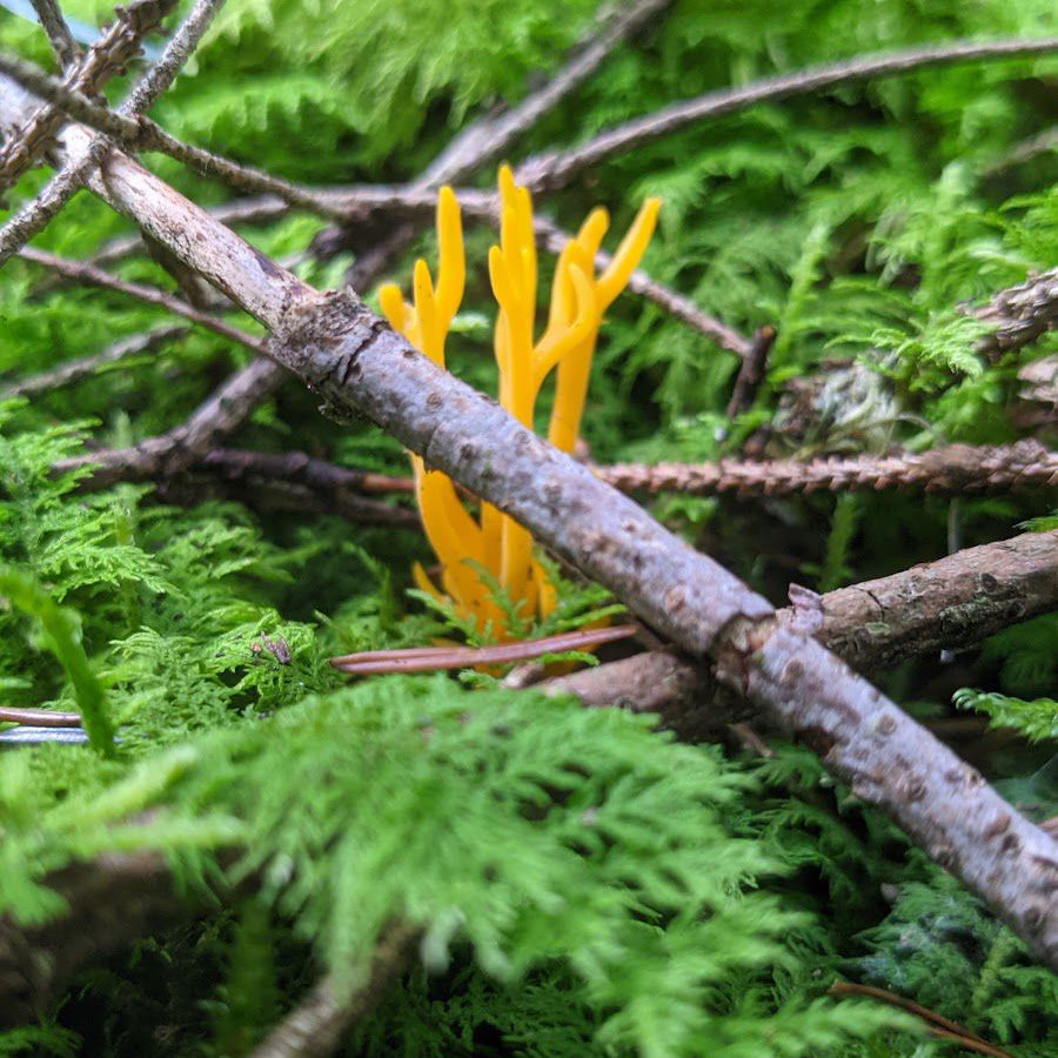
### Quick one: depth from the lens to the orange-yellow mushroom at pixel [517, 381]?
16.9cm

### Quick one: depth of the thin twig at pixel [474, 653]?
15.2cm

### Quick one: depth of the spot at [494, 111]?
22.1cm

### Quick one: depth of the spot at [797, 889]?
15.0cm

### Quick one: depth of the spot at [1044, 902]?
11.8cm

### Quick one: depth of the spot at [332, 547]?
19.2cm

